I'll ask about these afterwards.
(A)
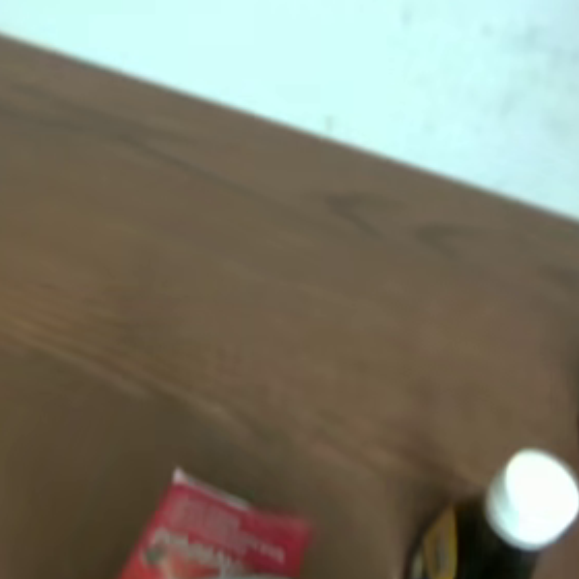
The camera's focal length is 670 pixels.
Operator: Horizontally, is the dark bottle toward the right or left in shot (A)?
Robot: right
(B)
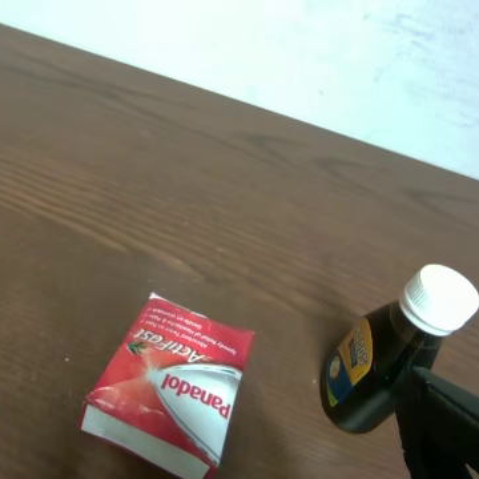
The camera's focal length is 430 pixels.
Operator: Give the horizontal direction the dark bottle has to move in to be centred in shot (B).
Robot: left
